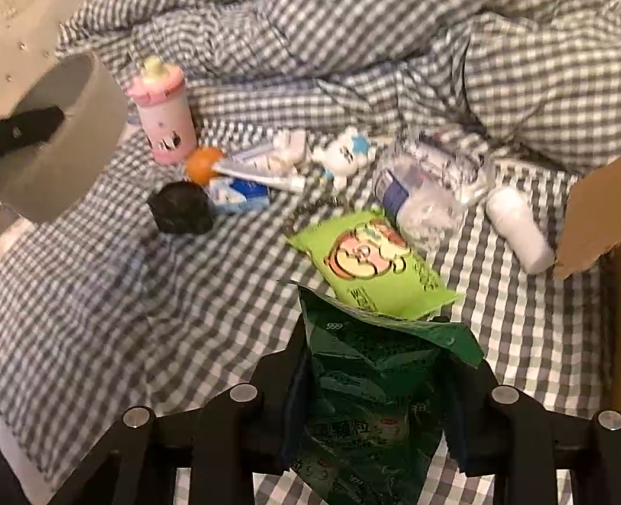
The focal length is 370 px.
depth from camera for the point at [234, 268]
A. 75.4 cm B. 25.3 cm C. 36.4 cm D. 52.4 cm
C
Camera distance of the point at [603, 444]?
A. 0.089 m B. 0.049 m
B
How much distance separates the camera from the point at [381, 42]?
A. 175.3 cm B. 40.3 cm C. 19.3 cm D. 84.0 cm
B
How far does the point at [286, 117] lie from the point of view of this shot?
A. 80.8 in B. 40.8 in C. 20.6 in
C
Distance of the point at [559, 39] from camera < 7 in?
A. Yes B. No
B
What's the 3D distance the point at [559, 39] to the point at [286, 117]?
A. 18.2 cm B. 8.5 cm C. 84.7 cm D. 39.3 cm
D
